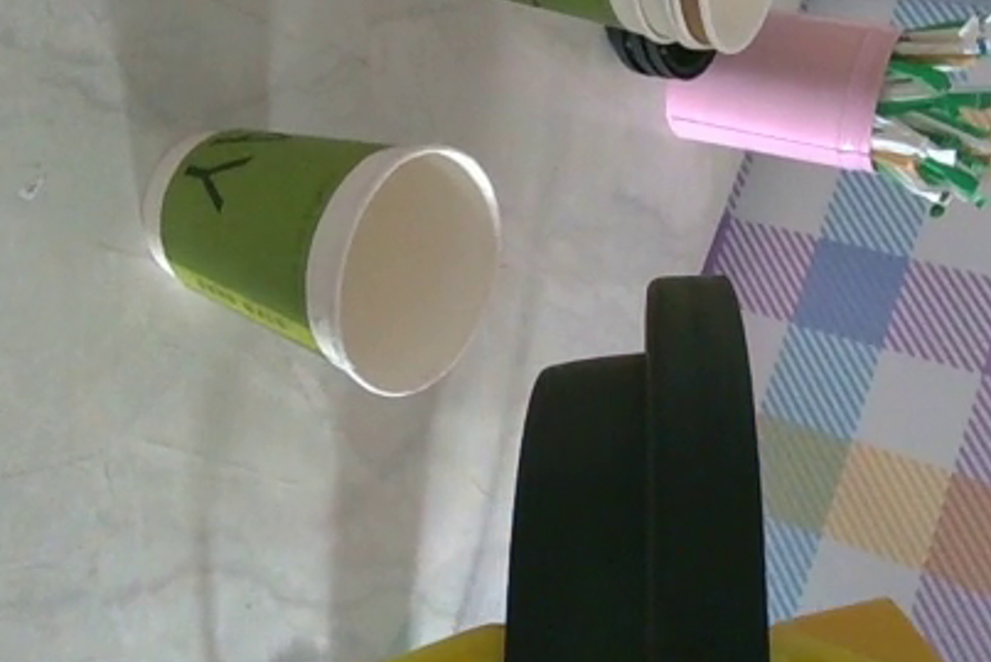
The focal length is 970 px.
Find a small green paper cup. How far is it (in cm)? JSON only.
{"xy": [355, 247], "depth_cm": 30.0}
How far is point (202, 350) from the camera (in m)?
0.395
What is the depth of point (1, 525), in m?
0.335
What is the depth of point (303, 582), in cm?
49.0
